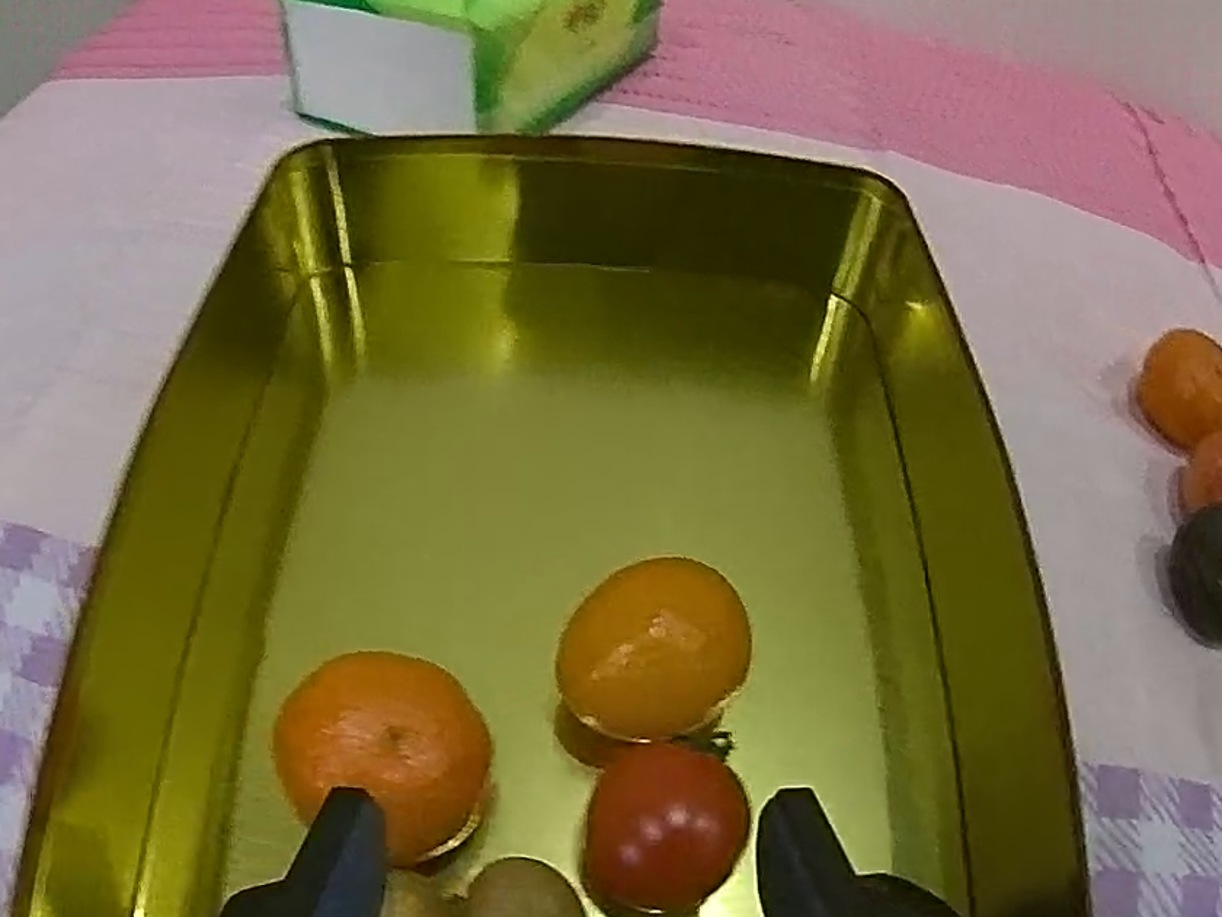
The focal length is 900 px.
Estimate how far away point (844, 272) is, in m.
0.251
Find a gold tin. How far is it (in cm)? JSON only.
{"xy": [994, 521], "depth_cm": 17.1}
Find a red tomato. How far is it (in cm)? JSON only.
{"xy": [667, 827], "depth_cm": 15.2}
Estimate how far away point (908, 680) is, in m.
0.197
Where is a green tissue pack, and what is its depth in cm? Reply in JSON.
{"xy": [477, 19], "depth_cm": 24.9}
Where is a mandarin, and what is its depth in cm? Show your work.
Pixel: (381, 740)
Edges: (284, 700), (485, 800)
Span in the image = √((485 - 284)² + (800 - 700)²) = 225 px
Physical span ≈ 4.1 cm
Depth = focal length · physical span / span in the image = 900 · 4.1 / 225 = 16.4 cm
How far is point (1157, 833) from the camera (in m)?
0.175
